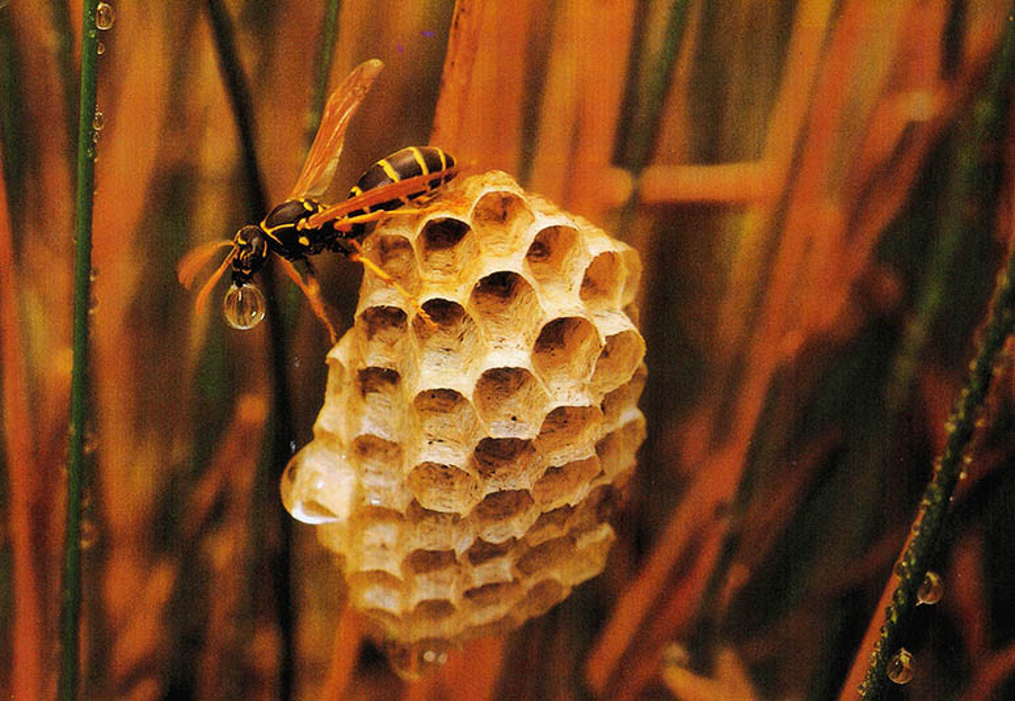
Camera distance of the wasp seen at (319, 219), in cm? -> Roughly 8 centimeters from the viewpoint.
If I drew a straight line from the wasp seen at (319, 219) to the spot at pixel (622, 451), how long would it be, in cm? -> About 3 centimeters.
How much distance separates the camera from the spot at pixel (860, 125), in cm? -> Estimated at 10 centimeters.
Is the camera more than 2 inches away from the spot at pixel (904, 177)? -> Yep.
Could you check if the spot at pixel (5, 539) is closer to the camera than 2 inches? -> Nope.
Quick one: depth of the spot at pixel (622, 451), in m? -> It's roughly 0.09 meters from the lens.
